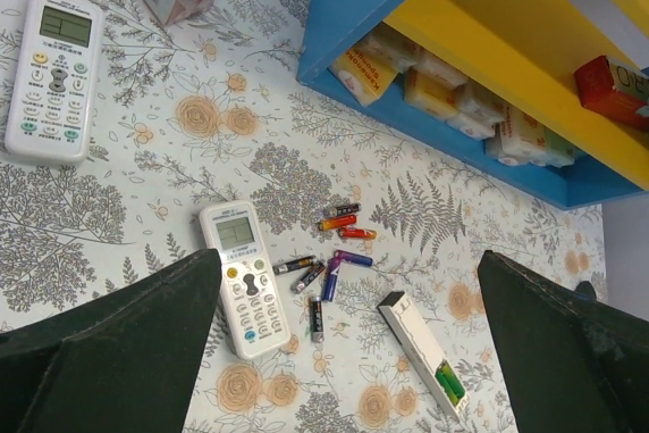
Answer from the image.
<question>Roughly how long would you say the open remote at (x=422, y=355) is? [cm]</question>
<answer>about 15.1 centimeters</answer>
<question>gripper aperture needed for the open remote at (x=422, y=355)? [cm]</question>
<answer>about 3.4 centimeters</answer>
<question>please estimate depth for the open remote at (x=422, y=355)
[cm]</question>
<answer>about 46.4 centimeters</answer>
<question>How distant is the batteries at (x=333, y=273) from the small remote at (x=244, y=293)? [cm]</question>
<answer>about 9.9 centimeters</answer>
